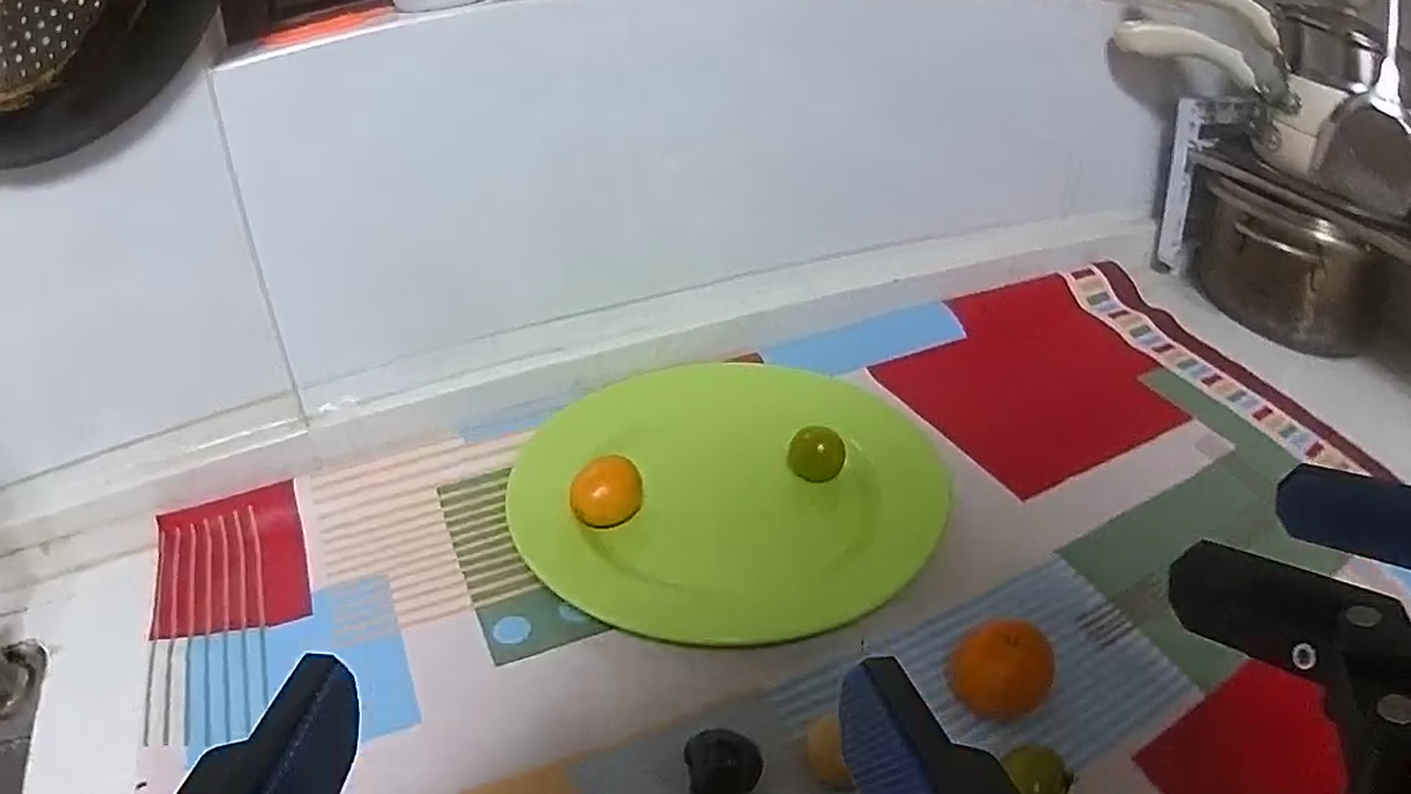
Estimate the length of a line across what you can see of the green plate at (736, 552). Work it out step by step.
Actual size: about 21.6 cm
Opposite edges: (507, 504), (949, 504)
Apparent size = 949 - 507 = 442 px
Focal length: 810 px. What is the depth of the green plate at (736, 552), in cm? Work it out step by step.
Distance = focal length * actual size / apparent size = 810 * 21.6 / 442 = 39.6 cm
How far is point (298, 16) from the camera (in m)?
0.386
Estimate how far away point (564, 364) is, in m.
0.471
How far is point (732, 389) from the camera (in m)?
0.472
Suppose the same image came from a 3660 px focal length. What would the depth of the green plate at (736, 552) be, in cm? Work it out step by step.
Distance = focal length * actual size / apparent size = 3660 * 21.6 / 442 = 178.9 cm
